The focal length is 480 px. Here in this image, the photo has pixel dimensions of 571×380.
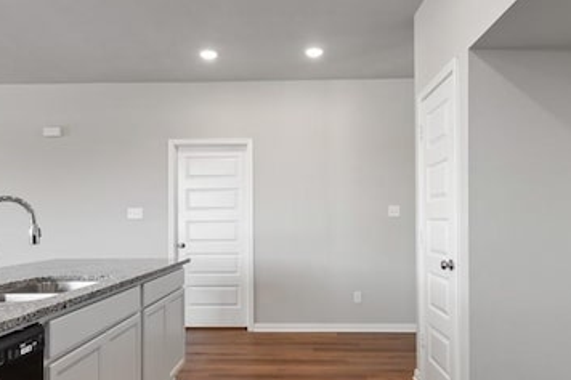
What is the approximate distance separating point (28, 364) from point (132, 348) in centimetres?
97

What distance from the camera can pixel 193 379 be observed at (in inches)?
135

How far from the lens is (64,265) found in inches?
118

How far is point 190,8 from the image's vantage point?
11.7 feet

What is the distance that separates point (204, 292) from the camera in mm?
5169

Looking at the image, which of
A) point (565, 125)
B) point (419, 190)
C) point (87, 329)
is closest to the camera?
point (87, 329)

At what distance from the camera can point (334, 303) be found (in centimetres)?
498

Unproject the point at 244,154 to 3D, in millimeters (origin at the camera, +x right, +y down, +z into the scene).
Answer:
(-440, -361, 5230)

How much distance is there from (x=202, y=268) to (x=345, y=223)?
1616mm

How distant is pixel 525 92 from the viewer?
243 cm

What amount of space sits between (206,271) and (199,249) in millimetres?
254

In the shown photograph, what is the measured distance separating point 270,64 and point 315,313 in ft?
8.32

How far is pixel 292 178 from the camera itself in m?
5.12

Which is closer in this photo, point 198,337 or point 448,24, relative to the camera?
point 448,24

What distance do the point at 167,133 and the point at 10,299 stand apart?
328cm

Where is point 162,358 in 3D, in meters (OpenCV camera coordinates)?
(-0.75, 1.03, 2.85)

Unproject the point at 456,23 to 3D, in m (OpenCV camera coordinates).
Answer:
(0.91, -0.88, 2.66)

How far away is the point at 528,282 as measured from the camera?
2346mm

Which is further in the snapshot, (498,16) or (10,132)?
(10,132)

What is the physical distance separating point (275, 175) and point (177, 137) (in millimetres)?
1129

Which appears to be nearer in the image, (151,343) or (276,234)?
(151,343)

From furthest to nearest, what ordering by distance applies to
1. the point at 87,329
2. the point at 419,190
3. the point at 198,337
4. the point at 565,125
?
the point at 198,337
the point at 419,190
the point at 565,125
the point at 87,329

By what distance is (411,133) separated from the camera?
512 cm
